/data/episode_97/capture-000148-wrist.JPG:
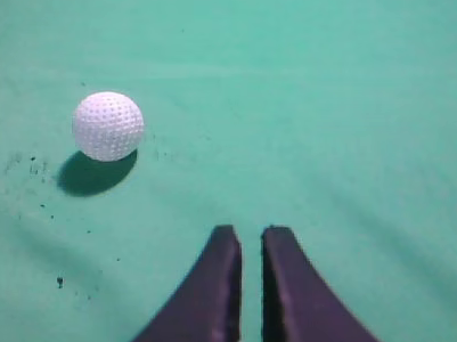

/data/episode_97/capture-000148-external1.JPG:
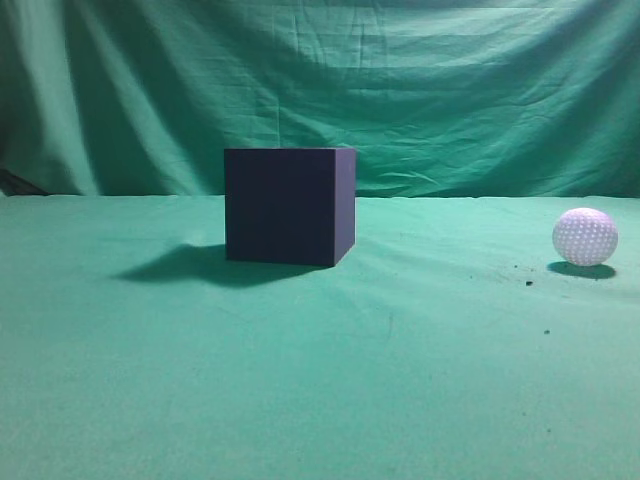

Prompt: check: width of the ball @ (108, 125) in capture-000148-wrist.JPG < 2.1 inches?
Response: Yes.

